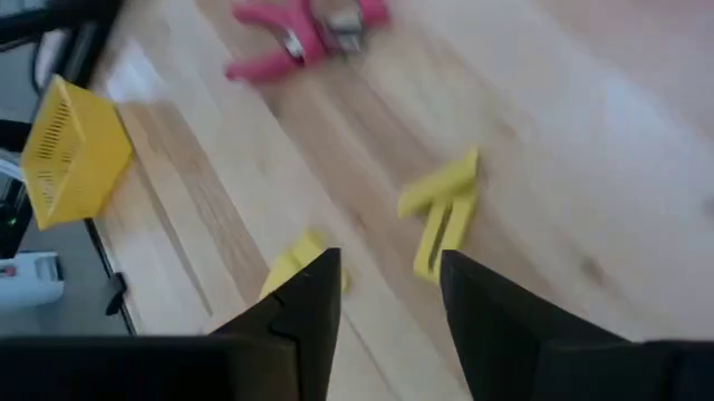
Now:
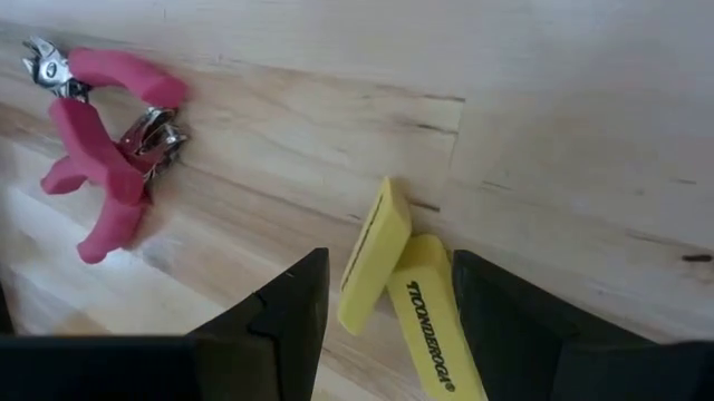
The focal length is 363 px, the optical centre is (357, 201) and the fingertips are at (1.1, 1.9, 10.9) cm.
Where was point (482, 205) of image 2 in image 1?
[512, 191]
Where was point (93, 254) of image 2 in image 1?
[231, 73]
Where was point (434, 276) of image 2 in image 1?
[466, 207]
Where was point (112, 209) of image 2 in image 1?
[278, 57]
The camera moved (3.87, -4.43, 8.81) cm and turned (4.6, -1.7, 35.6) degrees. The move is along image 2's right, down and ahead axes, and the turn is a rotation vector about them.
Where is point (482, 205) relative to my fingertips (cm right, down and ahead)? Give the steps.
Same point in image 1: (512, 191)
Lens distortion: small
Without the rotation = (512, 191) rotated by (-4.6, 1.7, -35.6) degrees = (496, 126)
Disparity in y = 126 - 205 = -79 px
Pixels from centre = 126 - 201 = -75 px
Depth = (focal length · move down - pixels from centre · move ahead) / disparity = (363 · (-4.43) - (-75) · 8.81) / (-79) = (-1608.09 - (-660.75)) / (-79) = -947.34 / (-79) = 12.0 cm
Right of the camera = (x - centre x) · depth / focal length = (482 - 357) · 12.0 / 363 = 4.1 cm
Down from the camera = (y - centre y) · depth / focal length = (205 - 201) · 12.0 / 363 = 0.1 cm
From the fingertips = (right, down, depth) - fingertips = (4.1, 0.1, 12.0) - (1.1, 1.9, 10.9) = (3.0, -1.8, 1.1) cm
Is that point where the fingertips would close? no
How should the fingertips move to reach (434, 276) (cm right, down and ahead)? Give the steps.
Same point in image 1: (466, 207)
Lens distortion: small
Without the rotation = (466, 207) rotated by (-4.6, 1.7, -35.6) degrees = (469, 166)
Disparity in y = 166 - 276 = -110 px
Pixels from centre = 166 - 201 = -35 px
Depth = (focal length · move down - pixels from centre · move ahead) / disparity = (363 · (-4.43) - (-35) · 8.81) / (-110) = (-1608.09 - (-308.35)) / (-110) = -1299.74 / (-110) = 11.8 cm
Right of the camera = (x - centre x) · depth / focal length = (434 - 357) · 11.8 / 363 = 2.5 cm
Down from the camera = (y - centre y) · depth / focal length = (276 - 201) · 11.8 / 363 = 2.4 cm
From the fingertips = (right, down, depth) - fingertips = (2.5, 2.4, 11.8) - (1.1, 1.9, 10.9) = (1.4, 0.5, 0.9) cm
Is that point where the fingertips would close? maybe
